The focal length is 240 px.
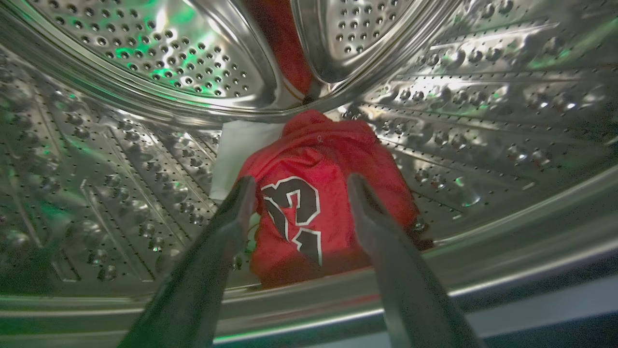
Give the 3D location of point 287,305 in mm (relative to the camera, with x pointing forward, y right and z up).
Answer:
(146, -13, -85)

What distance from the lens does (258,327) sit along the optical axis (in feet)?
0.46

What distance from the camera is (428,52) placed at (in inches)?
12.03

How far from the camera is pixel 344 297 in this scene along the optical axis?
0.14m

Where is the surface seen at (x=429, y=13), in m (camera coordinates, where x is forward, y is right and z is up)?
(0.287, 0.151, 0.190)

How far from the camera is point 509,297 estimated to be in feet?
0.35

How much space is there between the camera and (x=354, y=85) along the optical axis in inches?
13.89

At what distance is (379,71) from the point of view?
0.34 metres

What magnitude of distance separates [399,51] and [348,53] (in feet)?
0.23

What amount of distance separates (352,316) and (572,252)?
0.357 feet

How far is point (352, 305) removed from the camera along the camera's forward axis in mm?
138

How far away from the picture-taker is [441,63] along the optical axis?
0.967ft

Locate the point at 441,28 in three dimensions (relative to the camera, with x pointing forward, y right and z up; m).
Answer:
(0.291, 0.167, 0.173)

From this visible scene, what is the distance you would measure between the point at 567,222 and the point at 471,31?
25.7cm

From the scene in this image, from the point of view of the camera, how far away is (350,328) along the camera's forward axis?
133 mm

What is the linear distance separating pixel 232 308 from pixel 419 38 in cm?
35.9

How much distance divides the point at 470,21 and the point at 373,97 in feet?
0.46

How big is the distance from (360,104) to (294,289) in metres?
0.28
